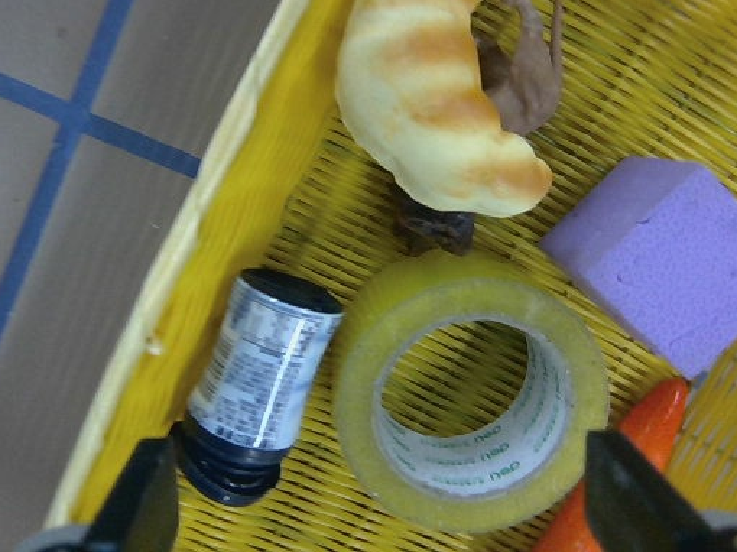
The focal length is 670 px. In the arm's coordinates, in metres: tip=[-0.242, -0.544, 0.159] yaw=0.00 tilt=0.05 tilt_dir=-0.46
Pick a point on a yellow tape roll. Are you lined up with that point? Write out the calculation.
Yellow tape roll: pixel (367, 356)
Spot straight below the gripper: (343, 303)
Error right in the picture ≈ 0.008 m
Error up in the picture ≈ -0.016 m
Picture right, in the arm's axes = (cos(yaw), sin(yaw)) = (cos(0.00), sin(0.00)) = (1.000, 0.000)
Picture up, in the arm's axes = (-sin(yaw), cos(yaw)) = (0.000, 1.000)
Move = error right * picture right + error up * picture up = 0.008 * (1.000, 0.000) + (-0.016) * (0.000, 1.000) = (0.008, -0.016) m
Target = tip + move = (-0.242, -0.544) + (0.008, -0.016) = (-0.234, -0.560) m
Distance to move = sqrt(0.008^2 + (-0.016)^2) = 0.018 m
Lined up (within 0.02 m)? 0.018 < 0.02, so yes
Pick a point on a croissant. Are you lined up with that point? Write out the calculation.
Croissant: pixel (432, 75)
Spot straight below the gripper: (343, 303)
Error right in the picture ≈ 0.029 m
Error up in the picture ≈ 0.091 m
Picture right, in the arm's axes = (cos(yaw), sin(yaw)) = (cos(0.00), sin(0.00)) = (1.000, 0.000)
Picture up, in the arm's axes = (-sin(yaw), cos(yaw)) = (0.000, 1.000)
Move = error right * picture right + error up * picture up = 0.029 * (1.000, 0.000) + 0.091 * (0.000, 1.000) = (0.029, 0.091) m
Target = tip + move = (-0.242, -0.544) + (0.029, 0.091) = (-0.213, -0.453) m
Distance to move = sqrt(0.029^2 + 0.091^2) = 0.096 m
Lined up (within 0.02 m)? 0.096 >= 0.02, so no
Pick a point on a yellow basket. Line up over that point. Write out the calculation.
Yellow basket: pixel (250, 133)
Spot straight below the gripper: (343, 303)
Error right in the picture ≈ -0.034 m
Error up in the picture ≈ 0.073 m
Picture right, in the arm's axes = (cos(yaw), sin(yaw)) = (cos(0.00), sin(0.00)) = (1.000, 0.000)
Picture up, in the arm's axes = (-sin(yaw), cos(yaw)) = (0.000, 1.000)
Move = error right * picture right + error up * picture up = -0.034 * (1.000, 0.000) + 0.073 * (0.000, 1.000) = (-0.034, 0.073) m
Target = tip + move = (-0.242, -0.544) + (-0.034, 0.073) = (-0.276, -0.471) m
Distance to move = sqrt((-0.034)^2 + 0.073^2) = 0.081 m
Already lined up (within 0.02 m)? 0.081 >= 0.02, so no
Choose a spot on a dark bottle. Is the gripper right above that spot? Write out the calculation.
Dark bottle: pixel (260, 377)
Spot straight below the gripper: (343, 303)
Error right in the picture ≈ -0.034 m
Error up in the picture ≈ -0.024 m
Picture right, in the arm's axes = (cos(yaw), sin(yaw)) = (cos(0.00), sin(0.00)) = (1.000, 0.000)
Picture up, in the arm's axes = (-sin(yaw), cos(yaw)) = (0.000, 1.000)
Move = error right * picture right + error up * picture up = -0.034 * (1.000, 0.000) + (-0.024) * (0.000, 1.000) = (-0.034, -0.024) m
Target = tip + move = (-0.242, -0.544) + (-0.034, -0.024) = (-0.276, -0.568) m
Distance to move = sqrt((-0.034)^2 + (-0.024)^2) = 0.042 m
Lined up (within 0.02 m)? 0.042 >= 0.02, so no
